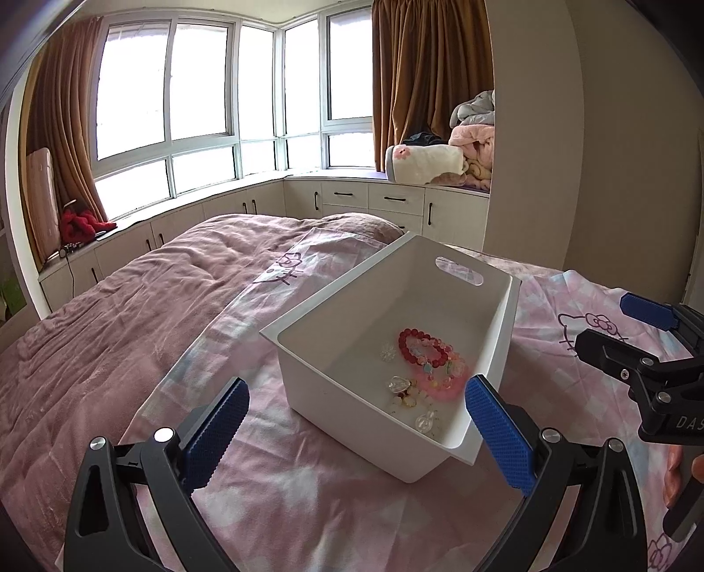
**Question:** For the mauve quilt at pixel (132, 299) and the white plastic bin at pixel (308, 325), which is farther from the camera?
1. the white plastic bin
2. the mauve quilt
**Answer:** 2

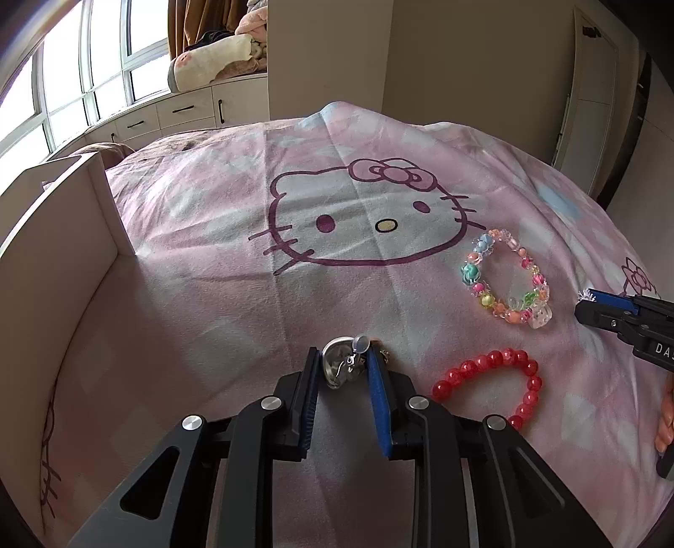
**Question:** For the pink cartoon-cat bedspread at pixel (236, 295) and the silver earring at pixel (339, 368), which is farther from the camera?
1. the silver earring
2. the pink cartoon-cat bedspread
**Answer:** 2

